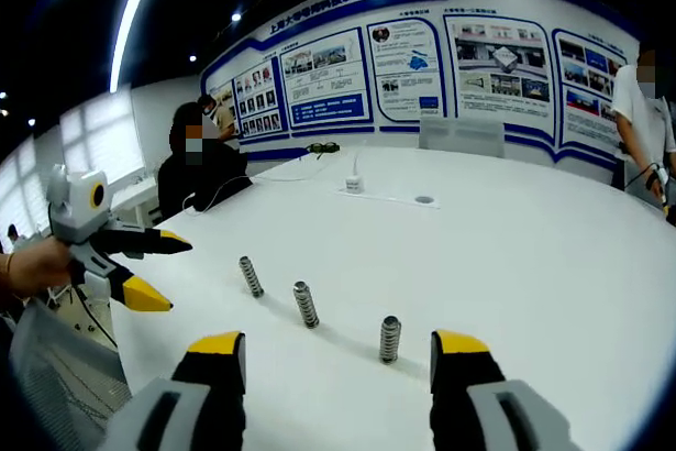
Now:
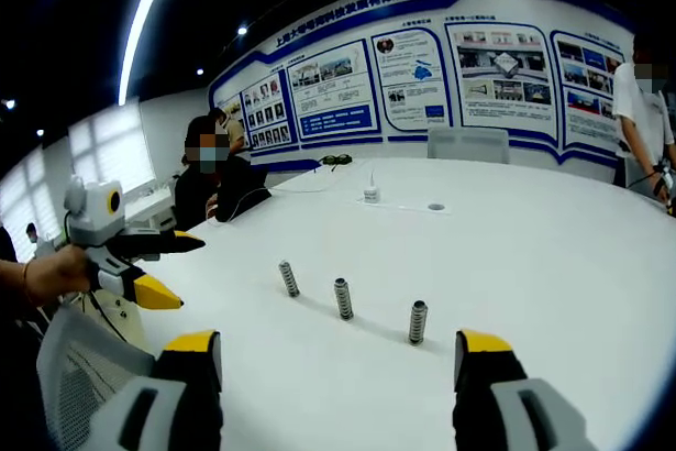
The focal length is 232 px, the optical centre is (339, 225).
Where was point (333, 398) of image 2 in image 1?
[288, 420]
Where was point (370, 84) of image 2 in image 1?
[364, 73]
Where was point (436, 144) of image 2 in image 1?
[429, 136]
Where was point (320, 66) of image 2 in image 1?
[313, 54]
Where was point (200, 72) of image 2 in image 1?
[193, 58]
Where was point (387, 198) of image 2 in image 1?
[371, 189]
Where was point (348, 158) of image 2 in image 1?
[336, 147]
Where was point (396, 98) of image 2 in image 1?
[389, 88]
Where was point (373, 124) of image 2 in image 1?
[365, 114]
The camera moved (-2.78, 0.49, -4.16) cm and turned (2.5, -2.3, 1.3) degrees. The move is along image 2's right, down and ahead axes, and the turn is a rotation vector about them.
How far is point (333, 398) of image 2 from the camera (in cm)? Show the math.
Match in image 1: (288, 420)
Lens distortion: too large to triangulate
Depth: about 17.4 cm
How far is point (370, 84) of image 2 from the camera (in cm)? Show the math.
Match in image 1: (364, 73)
Lens distortion: too large to triangulate
Depth: about 205.6 cm
